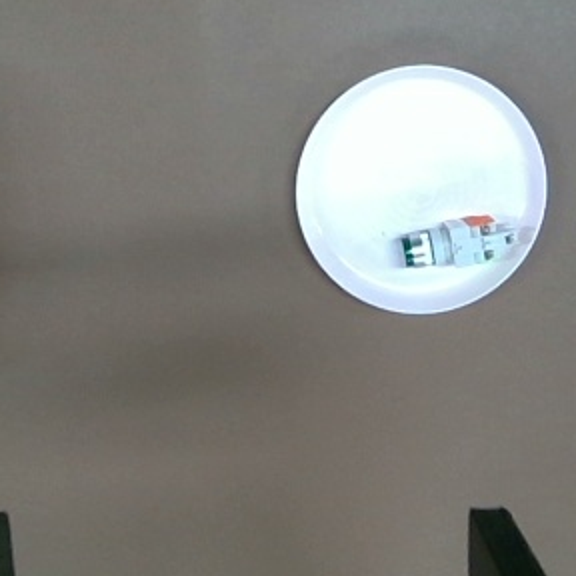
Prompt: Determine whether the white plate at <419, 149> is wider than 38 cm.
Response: No.

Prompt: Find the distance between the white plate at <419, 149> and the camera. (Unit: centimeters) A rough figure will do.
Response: 58

